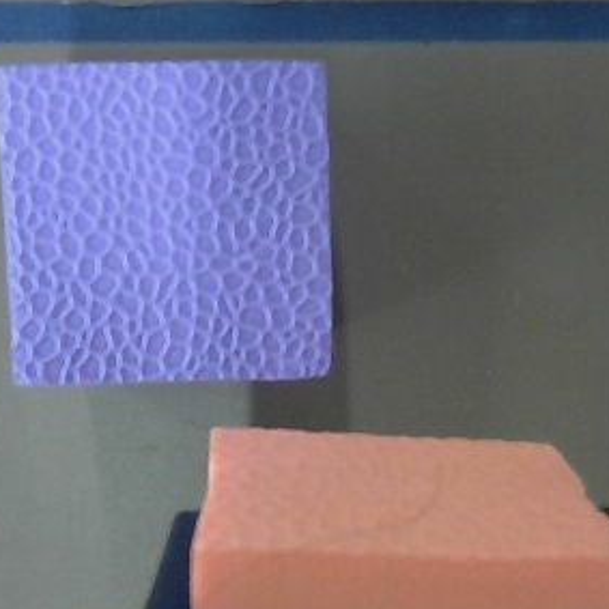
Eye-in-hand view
Input: How much jaw opening does the purple block near [166, 188] require?
A: 1.3cm B: 0.6cm C: 5.6cm D: 2.7cm
Output: C
Input: How much is the distance from the orange block near [420, 607] to the purple block near [166, 188]?
A: 17.1cm B: 9.1cm C: 4.9cm
Output: B
Input: Estimate the distance from the camera to the orange block near [420, 607].
A: 52.1cm B: 11.5cm C: 31.5cm D: 19.1cm
Output: B
